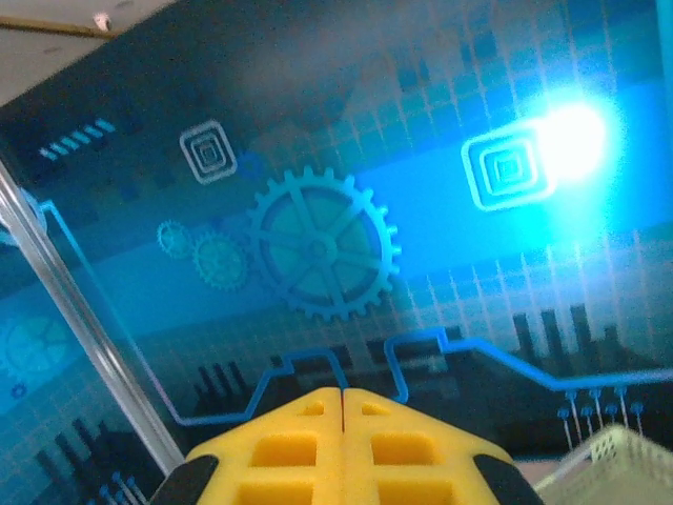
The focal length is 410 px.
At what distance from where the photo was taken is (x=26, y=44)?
279.7 centimetres

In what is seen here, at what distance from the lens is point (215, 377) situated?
919mm

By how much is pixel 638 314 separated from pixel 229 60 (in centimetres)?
73.2

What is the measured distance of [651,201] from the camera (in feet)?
1.807

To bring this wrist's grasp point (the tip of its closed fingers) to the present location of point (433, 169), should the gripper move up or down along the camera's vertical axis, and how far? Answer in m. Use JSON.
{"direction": "up", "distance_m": 0.165}

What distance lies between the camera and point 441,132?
0.592 metres

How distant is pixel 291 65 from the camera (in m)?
0.611

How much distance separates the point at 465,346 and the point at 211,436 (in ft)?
2.179

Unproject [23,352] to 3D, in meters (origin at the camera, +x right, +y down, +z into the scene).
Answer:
(-0.639, 0.195, 0.827)

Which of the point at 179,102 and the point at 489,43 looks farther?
the point at 179,102

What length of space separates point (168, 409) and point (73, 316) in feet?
1.033

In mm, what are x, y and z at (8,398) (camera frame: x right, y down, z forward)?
(-637, 274, 789)

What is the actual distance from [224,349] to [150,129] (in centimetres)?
45.9

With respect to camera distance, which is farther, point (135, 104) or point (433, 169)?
point (135, 104)

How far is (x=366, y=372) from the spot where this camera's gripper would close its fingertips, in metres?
0.733

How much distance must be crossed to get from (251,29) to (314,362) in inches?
23.42

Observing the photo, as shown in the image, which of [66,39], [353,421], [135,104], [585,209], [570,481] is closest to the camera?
[353,421]

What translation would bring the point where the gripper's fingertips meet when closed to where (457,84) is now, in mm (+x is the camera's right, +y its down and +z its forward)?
(163, -271, 469)

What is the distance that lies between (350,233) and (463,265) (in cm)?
19.1

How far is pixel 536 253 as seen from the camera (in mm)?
621

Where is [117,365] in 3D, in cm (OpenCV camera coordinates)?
(-52.5, 25.8, 97.0)

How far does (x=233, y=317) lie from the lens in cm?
83.6

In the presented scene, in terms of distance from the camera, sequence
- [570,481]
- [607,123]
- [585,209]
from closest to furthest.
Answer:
[607,123], [585,209], [570,481]

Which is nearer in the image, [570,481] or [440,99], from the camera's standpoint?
[440,99]

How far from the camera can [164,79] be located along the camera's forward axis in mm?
671

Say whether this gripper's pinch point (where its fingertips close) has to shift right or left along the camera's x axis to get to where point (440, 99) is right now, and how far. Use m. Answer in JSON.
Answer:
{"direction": "right", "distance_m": 0.142}

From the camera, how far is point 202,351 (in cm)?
89.9
